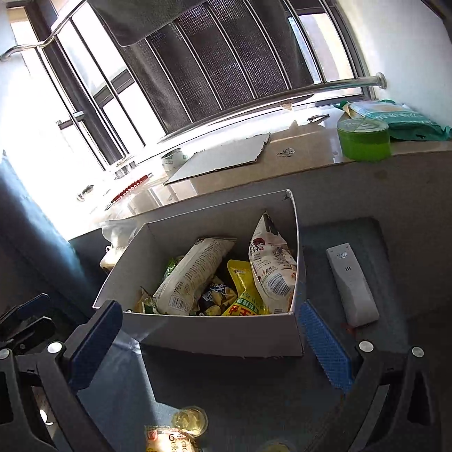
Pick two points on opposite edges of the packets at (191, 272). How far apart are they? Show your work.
Actual size ≈ 5.0 cm
Opposite edges: (178, 263), (206, 282)
Size in the image = √((206 − 178)² + (282 − 263)²) = 34 px
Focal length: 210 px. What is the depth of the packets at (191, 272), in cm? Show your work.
Depth = focal length × actual size ÷ size in the image = 210 × 5.0 ÷ 34 = 30.9 cm
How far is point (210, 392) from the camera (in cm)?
23.3
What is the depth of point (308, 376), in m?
0.199
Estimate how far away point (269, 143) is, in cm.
48.4
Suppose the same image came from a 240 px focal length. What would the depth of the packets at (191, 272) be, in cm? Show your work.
Depth = focal length × actual size ÷ size in the image = 240 × 5.0 ÷ 34 = 35.3 cm
